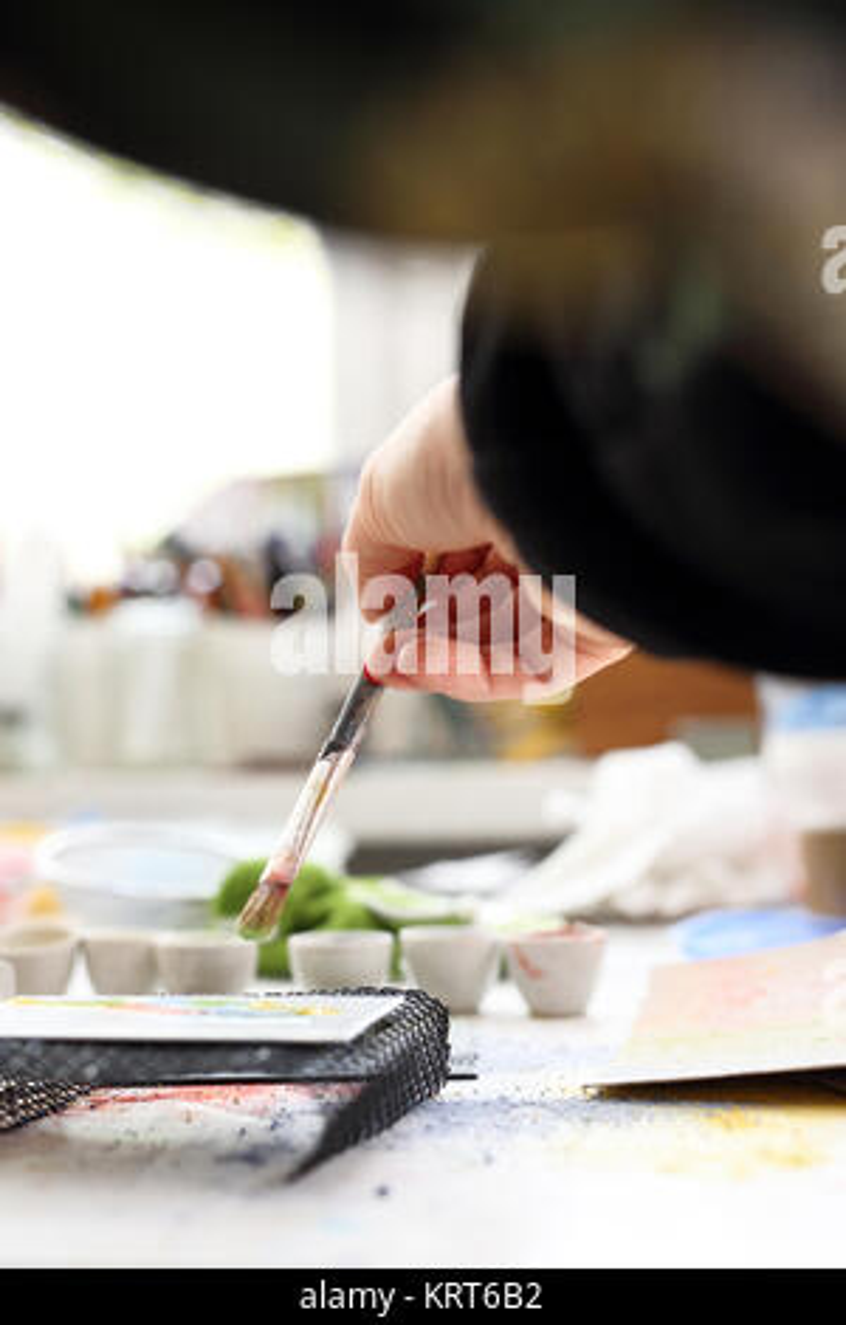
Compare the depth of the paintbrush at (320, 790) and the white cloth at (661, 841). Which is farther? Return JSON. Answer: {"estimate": "white cloth"}
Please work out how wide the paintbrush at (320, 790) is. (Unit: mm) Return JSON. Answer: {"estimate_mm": 10}
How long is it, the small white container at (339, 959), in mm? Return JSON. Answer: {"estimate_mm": 36}
